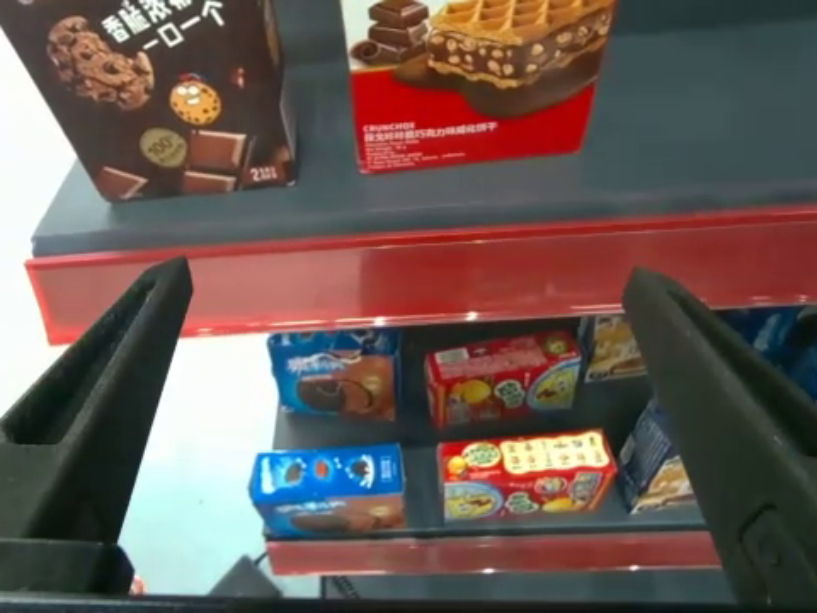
Should the camera swing left or right to carry the brown cookie box at [155, 70] away from the centre of the view? Answer: right
To tow the brown cookie box at [155, 70] further from the centre of the photo, which side of it should the rope be tied to, right or left? Answer: left
